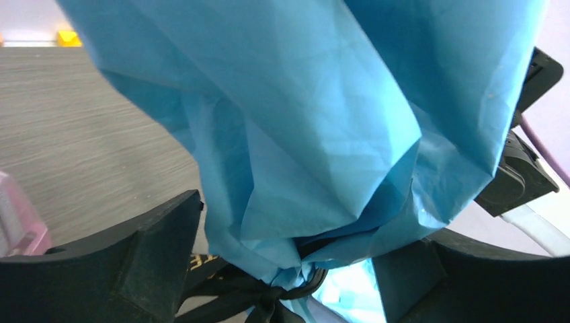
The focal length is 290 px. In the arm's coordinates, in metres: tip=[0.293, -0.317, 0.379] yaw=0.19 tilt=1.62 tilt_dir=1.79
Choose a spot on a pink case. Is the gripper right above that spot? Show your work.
Pink case: pixel (24, 235)
Where the gripper would land: below the image
Offset right in the image ≈ -0.132 m
Offset up in the image ≈ 0.067 m
Image right, in the arm's axes = (cos(yaw), sin(yaw)) = (cos(0.19), sin(0.19)) = (0.982, 0.189)
Image up, in the arm's axes = (-sin(yaw), cos(yaw)) = (-0.189, 0.982)
Move = offset right × image right + offset up × image up = -0.132 × (0.982, 0.189) + 0.067 × (-0.189, 0.982) = (-0.142, 0.041) m
Target = tip + move = (0.293, -0.317) + (-0.142, 0.041) = (0.151, -0.276) m
Distance to move = √((-0.142)² + 0.041²) = 0.148 m
Lined up (within 0.02 m)? 0.148 ≥ 0.02, so no
